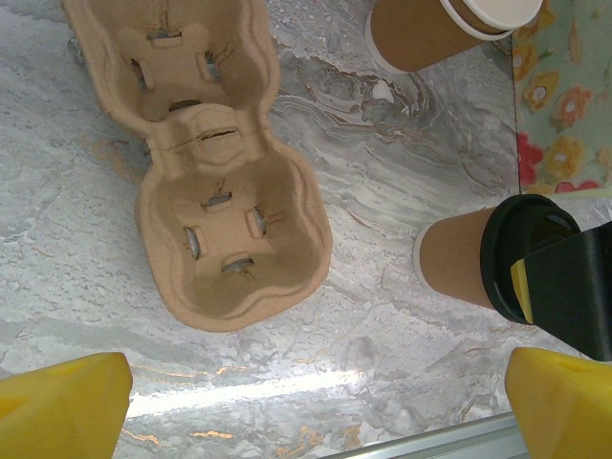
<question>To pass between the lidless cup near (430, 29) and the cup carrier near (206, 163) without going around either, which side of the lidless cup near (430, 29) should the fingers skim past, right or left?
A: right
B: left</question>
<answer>B</answer>
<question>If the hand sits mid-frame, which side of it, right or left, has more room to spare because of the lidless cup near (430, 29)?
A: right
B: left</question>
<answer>B</answer>
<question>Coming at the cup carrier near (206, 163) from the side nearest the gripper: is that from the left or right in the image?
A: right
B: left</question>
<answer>A</answer>
